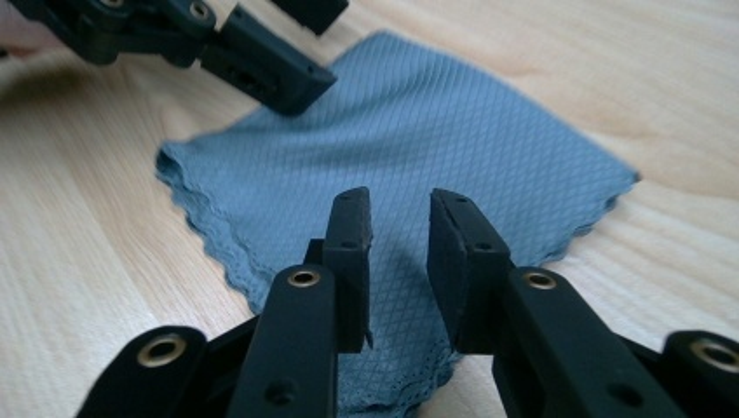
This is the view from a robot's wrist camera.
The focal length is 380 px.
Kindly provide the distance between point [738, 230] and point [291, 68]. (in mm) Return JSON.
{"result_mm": 153}

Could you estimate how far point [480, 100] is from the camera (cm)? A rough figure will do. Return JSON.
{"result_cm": 14}

